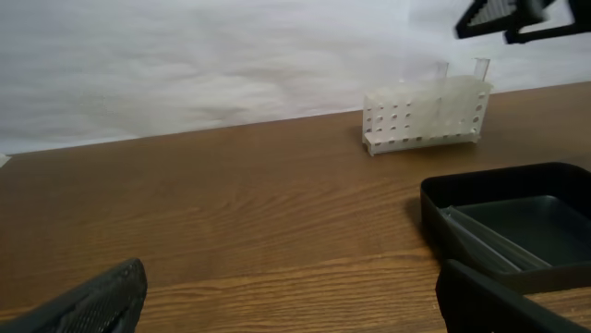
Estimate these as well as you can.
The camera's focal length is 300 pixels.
Question: How far away from the fingertips is the black tray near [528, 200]? Answer in a sentence.
Answer: The Euclidean distance from the gripper fingertips to the black tray is 0.378 m.

